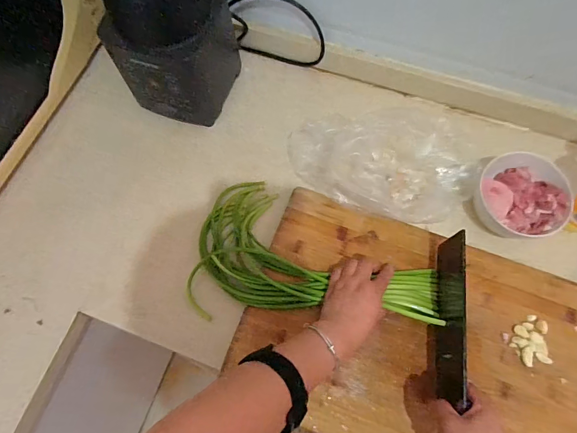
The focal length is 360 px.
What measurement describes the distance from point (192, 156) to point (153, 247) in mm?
166

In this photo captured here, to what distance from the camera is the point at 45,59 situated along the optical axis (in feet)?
1.888

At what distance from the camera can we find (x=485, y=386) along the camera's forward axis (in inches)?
19.37

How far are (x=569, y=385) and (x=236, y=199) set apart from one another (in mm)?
526

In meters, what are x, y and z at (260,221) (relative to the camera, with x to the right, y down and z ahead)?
(-0.046, 0.007, 0.584)

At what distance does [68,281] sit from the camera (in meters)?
0.556

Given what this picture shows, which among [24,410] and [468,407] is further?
[24,410]

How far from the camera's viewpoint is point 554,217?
521 mm

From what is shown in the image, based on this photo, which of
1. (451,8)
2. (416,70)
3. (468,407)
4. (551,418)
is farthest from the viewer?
(416,70)

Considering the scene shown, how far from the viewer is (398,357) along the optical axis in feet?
1.611

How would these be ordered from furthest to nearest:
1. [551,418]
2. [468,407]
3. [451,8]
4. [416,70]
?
1. [416,70]
2. [451,8]
3. [551,418]
4. [468,407]

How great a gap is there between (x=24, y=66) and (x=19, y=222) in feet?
0.801

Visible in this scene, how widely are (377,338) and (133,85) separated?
21.07 inches

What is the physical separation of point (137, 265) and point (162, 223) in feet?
0.242

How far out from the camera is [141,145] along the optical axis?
64.6 centimetres

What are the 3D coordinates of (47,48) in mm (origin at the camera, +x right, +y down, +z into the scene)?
(-382, -265, 573)

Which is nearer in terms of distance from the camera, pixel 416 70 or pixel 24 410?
pixel 24 410

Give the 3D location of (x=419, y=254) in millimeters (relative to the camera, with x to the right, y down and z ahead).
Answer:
(194, 56, 540)

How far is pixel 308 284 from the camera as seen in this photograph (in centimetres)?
51.9

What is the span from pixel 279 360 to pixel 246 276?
7.62 inches

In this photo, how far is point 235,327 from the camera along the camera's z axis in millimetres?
517

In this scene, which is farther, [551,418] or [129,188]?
[129,188]

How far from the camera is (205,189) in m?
0.605
